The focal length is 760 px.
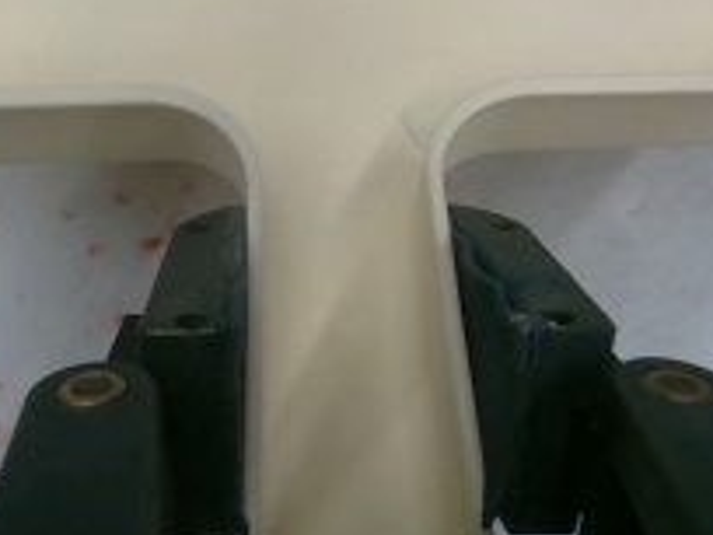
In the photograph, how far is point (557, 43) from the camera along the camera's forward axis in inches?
5.35

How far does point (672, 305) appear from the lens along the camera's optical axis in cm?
15.8

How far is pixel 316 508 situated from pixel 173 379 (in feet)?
0.114

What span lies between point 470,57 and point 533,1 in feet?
0.053

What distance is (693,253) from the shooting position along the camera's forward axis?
15.9 centimetres

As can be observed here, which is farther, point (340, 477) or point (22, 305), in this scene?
point (22, 305)

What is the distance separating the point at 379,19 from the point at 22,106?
0.064 metres

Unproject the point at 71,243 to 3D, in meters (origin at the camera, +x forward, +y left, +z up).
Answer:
(0.156, 0.060, 0.005)

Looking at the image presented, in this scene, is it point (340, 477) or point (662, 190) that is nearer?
point (340, 477)

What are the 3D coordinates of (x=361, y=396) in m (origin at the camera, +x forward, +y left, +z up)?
(0.099, -0.001, -0.017)

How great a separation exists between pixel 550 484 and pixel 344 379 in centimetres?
3.2

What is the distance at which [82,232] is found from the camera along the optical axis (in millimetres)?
157

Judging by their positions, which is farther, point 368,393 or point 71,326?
point 71,326

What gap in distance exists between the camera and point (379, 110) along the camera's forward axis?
0.413 feet

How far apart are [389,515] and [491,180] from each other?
84 mm

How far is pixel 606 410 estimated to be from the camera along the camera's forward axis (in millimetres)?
72

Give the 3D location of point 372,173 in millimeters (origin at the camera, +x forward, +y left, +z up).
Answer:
(118, -2, 14)

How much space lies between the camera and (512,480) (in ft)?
0.253

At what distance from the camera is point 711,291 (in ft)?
0.518

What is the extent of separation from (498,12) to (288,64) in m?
0.038

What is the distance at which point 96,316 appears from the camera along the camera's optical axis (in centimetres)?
15.5
